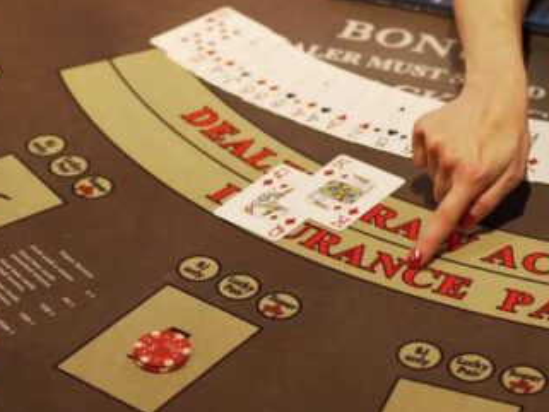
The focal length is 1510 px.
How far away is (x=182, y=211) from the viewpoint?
5.21 ft

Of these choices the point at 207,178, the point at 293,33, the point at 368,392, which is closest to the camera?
the point at 368,392

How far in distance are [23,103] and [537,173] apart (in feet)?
1.96

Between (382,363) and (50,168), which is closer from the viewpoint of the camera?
(382,363)

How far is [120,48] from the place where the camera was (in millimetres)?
1896

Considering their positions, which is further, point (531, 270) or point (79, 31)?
point (79, 31)

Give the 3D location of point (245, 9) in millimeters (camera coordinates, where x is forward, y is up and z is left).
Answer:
(1998, 259, 38)

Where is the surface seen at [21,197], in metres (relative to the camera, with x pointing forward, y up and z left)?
(1.60, 0.01, 0.27)

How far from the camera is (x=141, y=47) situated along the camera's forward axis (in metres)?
1.90

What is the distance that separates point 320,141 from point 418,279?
0.28 metres

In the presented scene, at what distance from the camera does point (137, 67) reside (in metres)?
1.85

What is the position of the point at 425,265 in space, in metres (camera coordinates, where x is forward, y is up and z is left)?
(1.53, -0.06, -0.15)

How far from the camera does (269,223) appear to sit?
5.17 ft

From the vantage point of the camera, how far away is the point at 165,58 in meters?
1.87

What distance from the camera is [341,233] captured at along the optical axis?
1571mm

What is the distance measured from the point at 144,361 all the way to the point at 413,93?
0.61 meters

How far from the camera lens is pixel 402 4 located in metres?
2.01

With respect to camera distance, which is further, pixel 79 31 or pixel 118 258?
pixel 79 31

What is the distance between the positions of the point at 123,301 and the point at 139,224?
13 cm

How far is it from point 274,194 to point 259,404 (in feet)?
1.15

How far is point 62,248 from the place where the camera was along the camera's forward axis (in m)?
1.52

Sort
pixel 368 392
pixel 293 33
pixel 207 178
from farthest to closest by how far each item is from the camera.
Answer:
pixel 293 33 > pixel 207 178 > pixel 368 392

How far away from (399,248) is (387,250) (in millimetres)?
13
